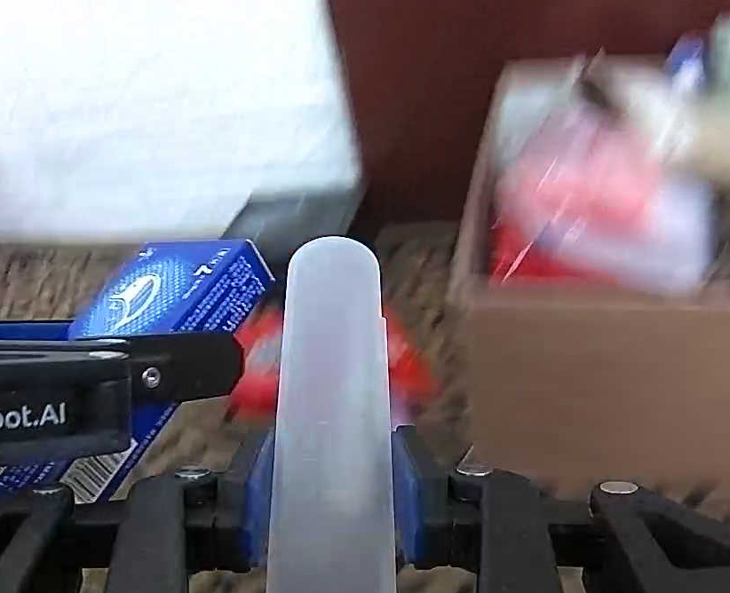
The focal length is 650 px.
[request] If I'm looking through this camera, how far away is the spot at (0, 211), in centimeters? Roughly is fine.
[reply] 66
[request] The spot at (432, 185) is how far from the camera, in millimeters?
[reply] 517
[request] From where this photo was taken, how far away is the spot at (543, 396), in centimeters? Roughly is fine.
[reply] 27
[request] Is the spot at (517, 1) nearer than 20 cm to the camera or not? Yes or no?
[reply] No.
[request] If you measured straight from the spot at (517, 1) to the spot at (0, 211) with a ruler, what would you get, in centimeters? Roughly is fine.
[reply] 58
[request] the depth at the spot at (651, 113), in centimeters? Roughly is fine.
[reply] 28
